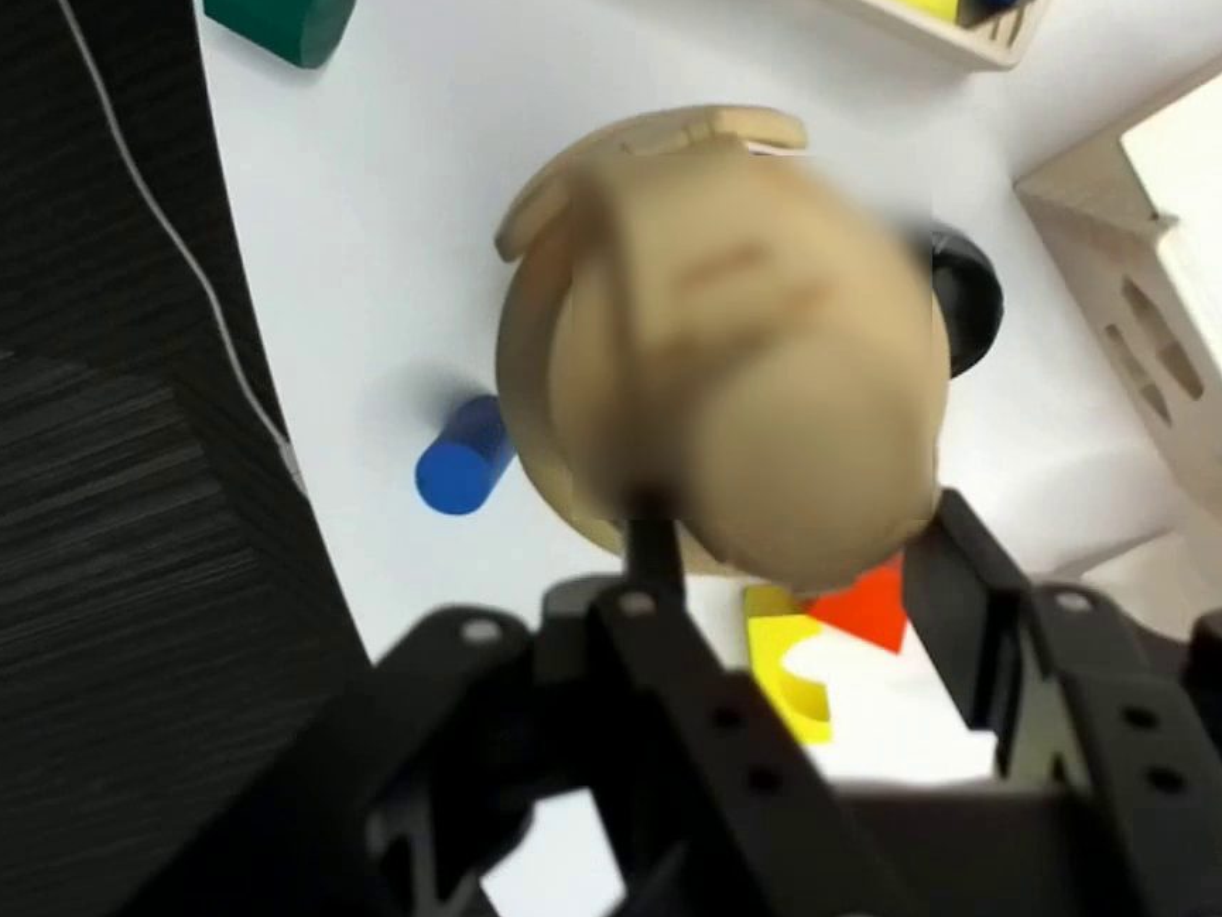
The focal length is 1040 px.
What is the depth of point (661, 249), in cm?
16.4
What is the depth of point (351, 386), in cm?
44.1
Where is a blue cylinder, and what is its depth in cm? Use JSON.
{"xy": [468, 458], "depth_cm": 38.0}
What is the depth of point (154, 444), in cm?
136.5
